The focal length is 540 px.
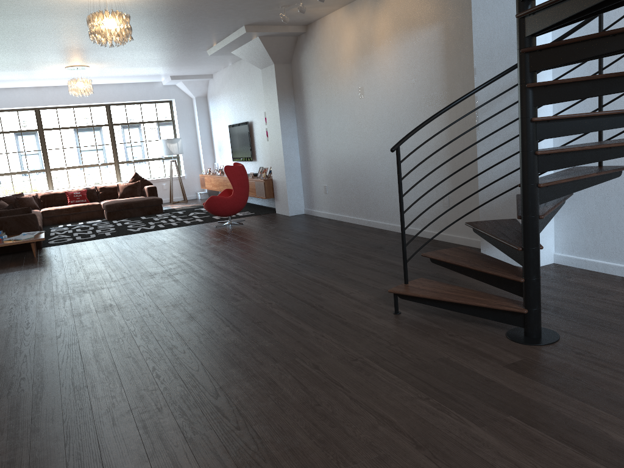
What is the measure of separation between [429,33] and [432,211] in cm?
196

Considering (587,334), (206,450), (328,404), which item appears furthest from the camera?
(587,334)

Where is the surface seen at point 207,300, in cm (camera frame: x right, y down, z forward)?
(-91, 58, 470)

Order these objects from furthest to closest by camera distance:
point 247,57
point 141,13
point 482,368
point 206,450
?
point 247,57
point 141,13
point 482,368
point 206,450

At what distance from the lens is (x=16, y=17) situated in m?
6.30

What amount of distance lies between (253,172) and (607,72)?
26.7ft

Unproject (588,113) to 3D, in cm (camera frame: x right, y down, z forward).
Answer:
(150, -65, 292)

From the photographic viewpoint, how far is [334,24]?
298 inches

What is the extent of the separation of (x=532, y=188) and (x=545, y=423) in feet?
4.36

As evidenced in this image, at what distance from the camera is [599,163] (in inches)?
146

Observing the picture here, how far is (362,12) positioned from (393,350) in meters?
5.09

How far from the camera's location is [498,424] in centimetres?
237

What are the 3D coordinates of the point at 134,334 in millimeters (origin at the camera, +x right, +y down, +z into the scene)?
(-1313, 741, 3995)

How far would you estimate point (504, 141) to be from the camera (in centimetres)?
476

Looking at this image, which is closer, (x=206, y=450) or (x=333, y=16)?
(x=206, y=450)

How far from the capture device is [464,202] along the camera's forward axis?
5789mm

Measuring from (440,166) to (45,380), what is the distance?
302 cm

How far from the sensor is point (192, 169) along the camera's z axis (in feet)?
45.9

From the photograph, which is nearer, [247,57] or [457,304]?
[457,304]

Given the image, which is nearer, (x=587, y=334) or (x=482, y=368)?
(x=482, y=368)

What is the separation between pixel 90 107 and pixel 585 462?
13361 mm

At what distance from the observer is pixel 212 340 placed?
3706mm

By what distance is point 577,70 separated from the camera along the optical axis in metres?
4.34
